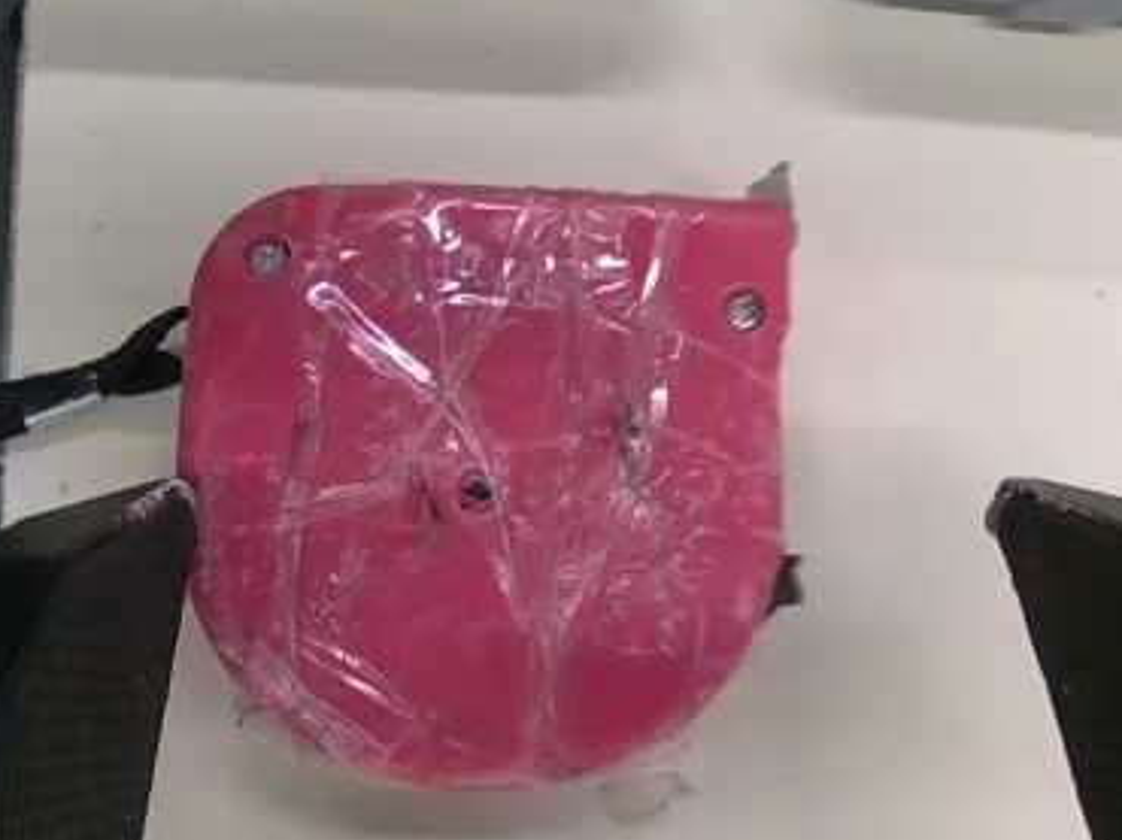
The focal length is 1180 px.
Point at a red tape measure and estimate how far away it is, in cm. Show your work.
Pixel: (495, 477)
Opposite edges: (483, 187), (497, 787)
Size in the image = √((497 - 483)² + (787 - 187)²) = 600 px
Actual size ≈ 5.5 cm
Depth = focal length · actual size / size in the image = 1180 · 5.5 / 600 = 10.8 cm
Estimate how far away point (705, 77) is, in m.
0.134
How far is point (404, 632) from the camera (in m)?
0.104
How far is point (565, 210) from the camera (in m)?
0.112
